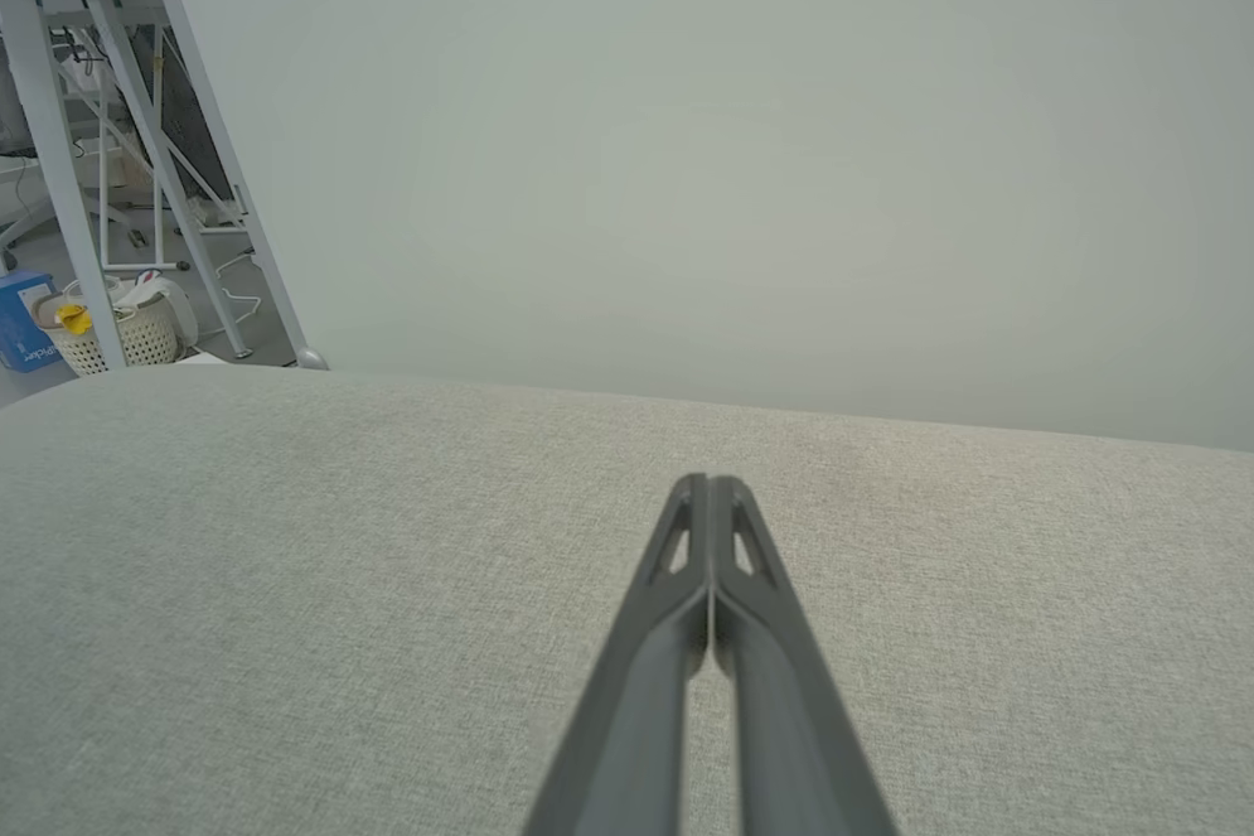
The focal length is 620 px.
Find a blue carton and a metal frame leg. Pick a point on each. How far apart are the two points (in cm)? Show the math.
Blue carton: at (3, 296), depth ≈ 117.6 cm
Metal frame leg: at (110, 29), depth ≈ 98.8 cm
Difference in the image plane ≈ 56.7 cm
Depth difference = 117.6 − 98.8 = 18.8 cm
Total distance = √(difference in the image plane² + depth difference²) = √(56.7² + 18.8²) = 59.7 cm
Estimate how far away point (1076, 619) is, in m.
0.26
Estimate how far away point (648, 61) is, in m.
0.49
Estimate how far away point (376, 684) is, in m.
0.23
